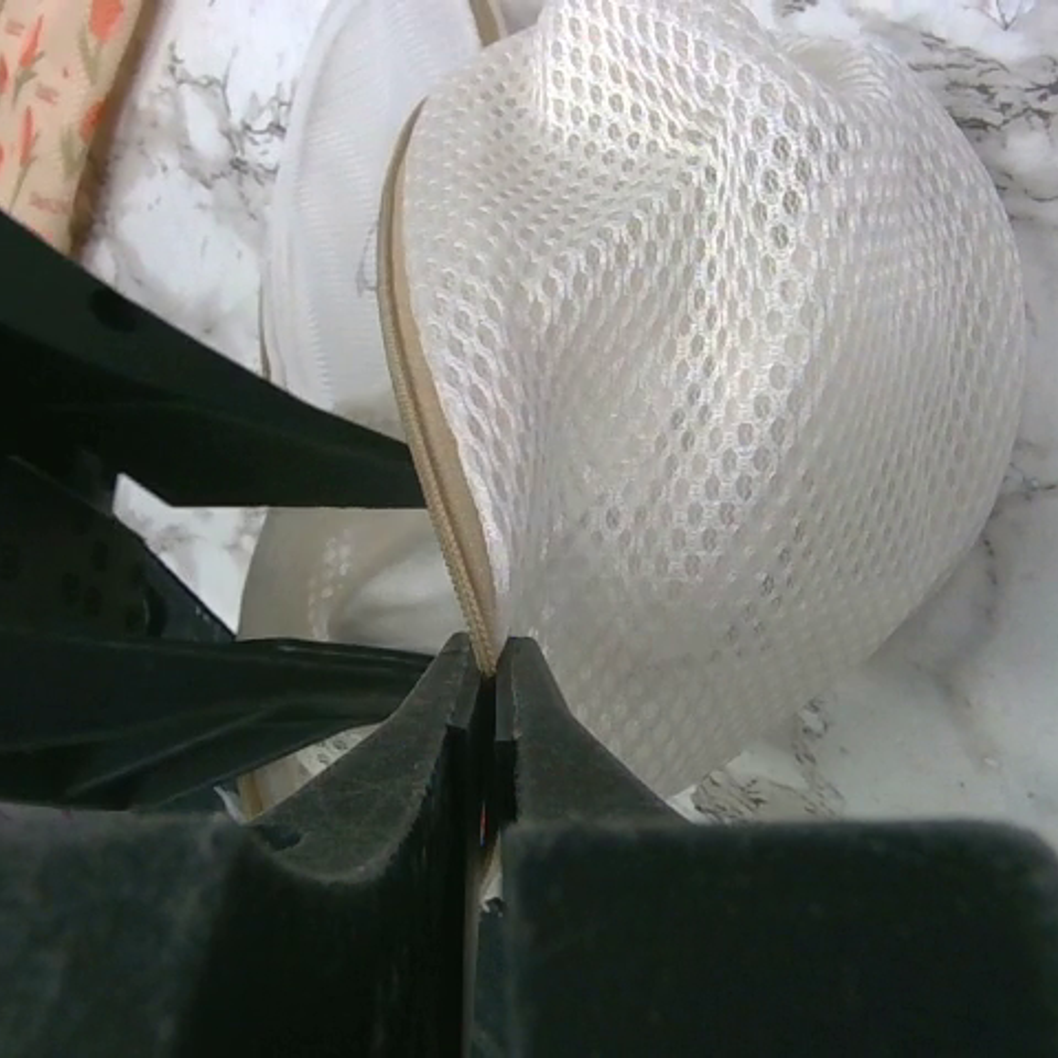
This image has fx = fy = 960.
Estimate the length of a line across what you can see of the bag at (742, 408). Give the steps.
Actual size ≈ 13.2 cm
Opposite edges: (470, 64), (907, 616)
Apparent size = √((907 − 470)² + (616 − 64)²) = 704 px
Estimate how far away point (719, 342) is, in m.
0.151
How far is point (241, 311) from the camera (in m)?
0.395
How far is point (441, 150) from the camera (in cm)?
15.6
